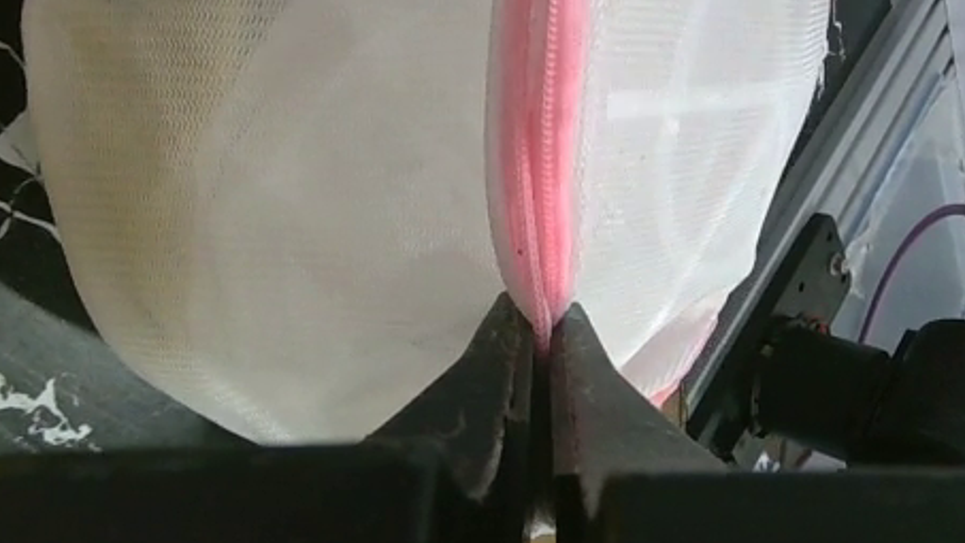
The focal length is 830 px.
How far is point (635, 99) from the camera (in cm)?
15.5
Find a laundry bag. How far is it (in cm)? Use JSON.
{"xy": [388, 56], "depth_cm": 16.0}
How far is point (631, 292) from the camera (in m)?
0.168
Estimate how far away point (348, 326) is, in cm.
16.6
